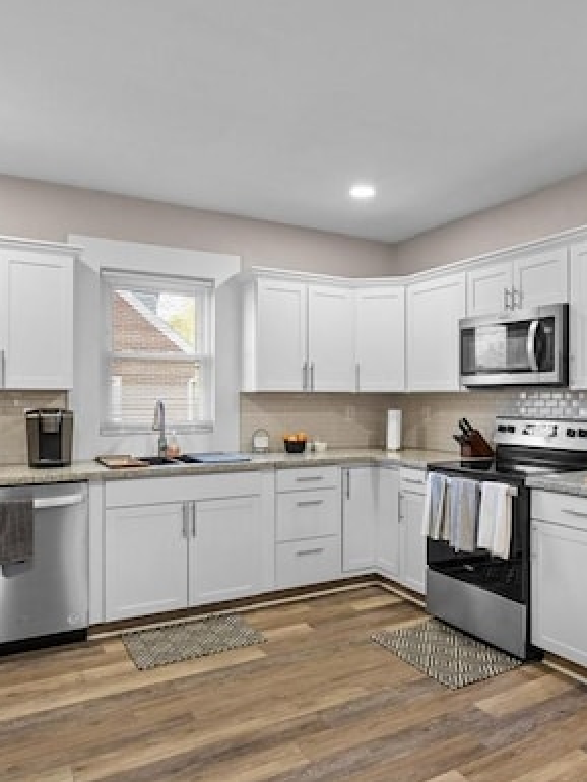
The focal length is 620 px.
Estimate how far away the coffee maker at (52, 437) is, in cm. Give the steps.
Edge pixels: (48, 407), (48, 467)
Actual size ≈ 35.5 cm
Size in the image = 467 - 407 = 60 px
Distance = focal length * actual size / size in the image = 620 * 35.5 / 60 = 366.8 cm
